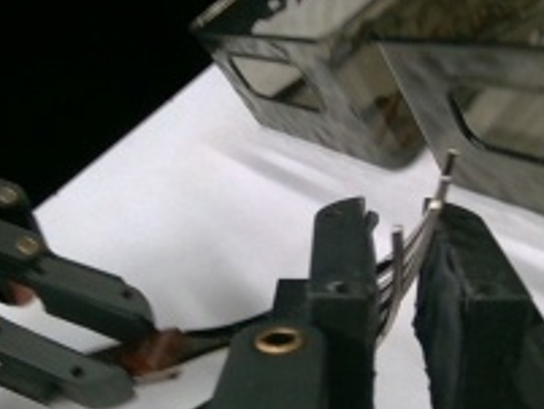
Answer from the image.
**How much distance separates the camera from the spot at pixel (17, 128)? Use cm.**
104.4 centimeters

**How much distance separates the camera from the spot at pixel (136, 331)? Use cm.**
17.5 centimeters

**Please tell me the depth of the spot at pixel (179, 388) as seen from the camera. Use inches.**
10.0 inches

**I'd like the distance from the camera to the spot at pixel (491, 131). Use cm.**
26.0 centimeters

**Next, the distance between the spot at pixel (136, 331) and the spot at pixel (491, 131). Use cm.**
17.7 centimeters

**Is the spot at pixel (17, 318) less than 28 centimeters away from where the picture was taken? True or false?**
false

